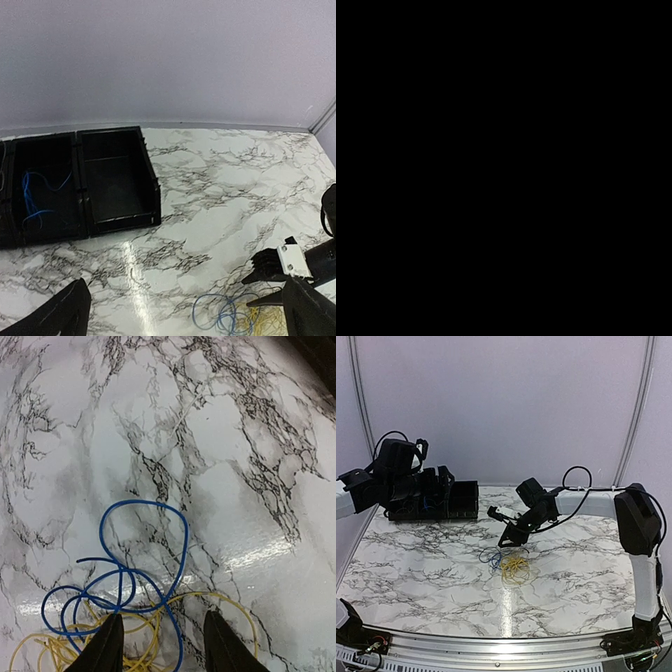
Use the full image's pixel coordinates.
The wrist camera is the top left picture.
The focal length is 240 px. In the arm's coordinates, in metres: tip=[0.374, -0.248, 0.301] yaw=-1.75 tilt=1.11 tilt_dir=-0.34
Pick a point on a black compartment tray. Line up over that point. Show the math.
Black compartment tray: pixel (154, 189)
Spot straight below the gripper: (131, 316)
Gap right in the picture: about 0.012 m
Gap up in the picture: about 0.186 m
Picture right, in the arm's axes = (cos(yaw), sin(yaw)) = (cos(-1.75), sin(-1.75)) = (-0.178, -0.984)
Picture up, in the arm's axes = (-sin(yaw), cos(yaw)) = (0.984, -0.178)
Move = gap right * picture right + gap up * picture up = 0.012 * (-0.178, -0.984) + 0.186 * (0.984, -0.178) = (0.181, -0.045) m
Target = tip + move = (0.374, -0.248) + (0.181, -0.045) = (0.555, -0.293) m
Distance to move = sqrt(0.181^2 + (-0.045)^2) = 0.187 m
Already lined up (within 0.02 m)? 0.187 >= 0.02, so no
